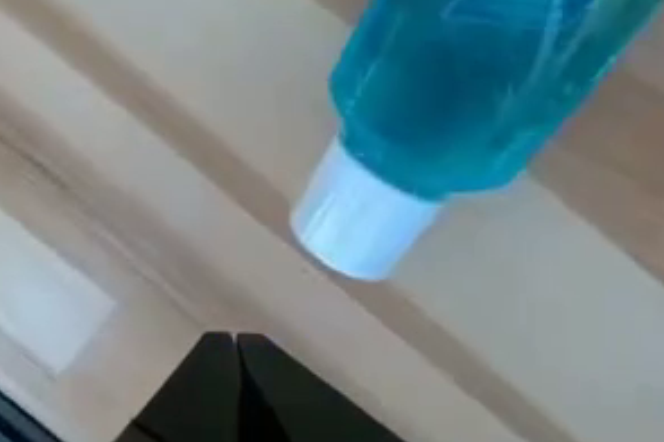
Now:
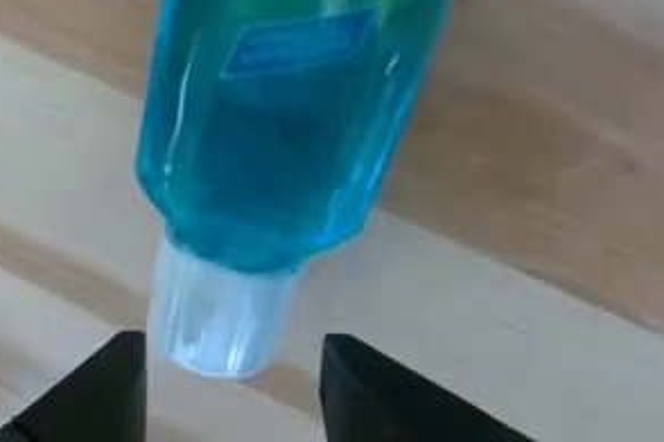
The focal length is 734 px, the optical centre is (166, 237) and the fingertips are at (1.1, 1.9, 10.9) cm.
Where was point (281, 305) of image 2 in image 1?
[418, 230]
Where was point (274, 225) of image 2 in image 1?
[436, 159]
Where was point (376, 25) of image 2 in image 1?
[591, 8]
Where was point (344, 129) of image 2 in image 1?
[530, 93]
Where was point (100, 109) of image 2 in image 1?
[304, 19]
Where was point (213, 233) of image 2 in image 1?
[383, 152]
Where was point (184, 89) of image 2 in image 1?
[400, 19]
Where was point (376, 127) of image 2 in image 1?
[558, 97]
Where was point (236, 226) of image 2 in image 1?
[401, 152]
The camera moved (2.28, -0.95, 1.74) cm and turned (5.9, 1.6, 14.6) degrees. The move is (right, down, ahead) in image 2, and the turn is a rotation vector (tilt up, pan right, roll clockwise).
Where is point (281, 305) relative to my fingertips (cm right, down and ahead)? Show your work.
In image 1: (418, 230)
Lens distortion: small
Corrected for the turn = (418, 230) rotated by (-5.9, -1.6, -14.6) degrees = (395, 244)
Shift in x = 395 - 281 = 114 px
Pixels from centre = 395 - 166 = 229 px
Depth = (focal length × move right - pixels from centre × move ahead) / shift = (734 × 2.28 - 229 × 1.74) / 114 = (1673.52 - 398.46) / 114 = 1275.06 / 114 = 11.2 cm
Right of the camera = (x - centre x) × depth / focal length = (281 - 166) × 11.2 / 734 = 1.8 cm
Down from the camera = (y - centre y) × depth / focal length = (305 - 237) × 11.2 / 734 = 1.0 cm
Offset = (right, down, depth) - fingertips = (1.8, 1.0, 11.2) - (1.1, 1.9, 10.9) = (0.7, -0.9, 0.3) cm
Would the fingertips close on that exact spot? yes
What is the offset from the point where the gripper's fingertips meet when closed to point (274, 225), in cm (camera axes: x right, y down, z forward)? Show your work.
In image 1: (436, 159)
Lens distortion: small
Corrected for the turn = (436, 159) rotated by (-5.9, -1.6, -14.6) degrees = (392, 173)
Shift in x = 392 - 274 = 118 px
Pixels from centre = 392 - 166 = 226 px
Depth = (focal length × move right - pixels from centre × move ahead) / shift = (734 × 2.28 - 226 × 1.74) / 118 = (1673.52 - 393.24) / 118 = 1280.28 / 118 = 10.8 cm
Right of the camera = (x - centre x) × depth / focal length = (274 - 166) × 10.8 / 734 = 1.6 cm
Down from the camera = (y - centre y) × depth / focal length = (225 - 237) × 10.8 / 734 = -0.2 cm
Offset = (right, down, depth) - fingertips = (1.6, -0.2, 10.8) - (1.1, 1.9, 10.9) = (0.5, -2.1, -0.1) cm
Would the fingertips close on that exact spot? no
